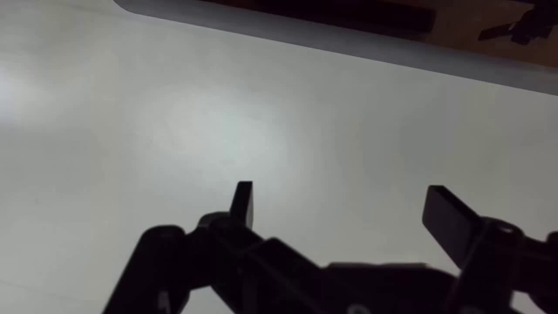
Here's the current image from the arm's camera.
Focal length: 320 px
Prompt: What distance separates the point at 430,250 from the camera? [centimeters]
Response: Approx. 51.9 cm

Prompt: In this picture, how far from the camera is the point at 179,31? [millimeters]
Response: Approx. 470 mm

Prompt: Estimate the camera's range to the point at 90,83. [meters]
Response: Approx. 0.508 m

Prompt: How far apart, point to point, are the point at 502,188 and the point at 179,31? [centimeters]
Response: Approx. 53.4 cm

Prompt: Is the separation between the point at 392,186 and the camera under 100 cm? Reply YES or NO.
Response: YES

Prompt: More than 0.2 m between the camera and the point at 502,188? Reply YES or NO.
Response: YES

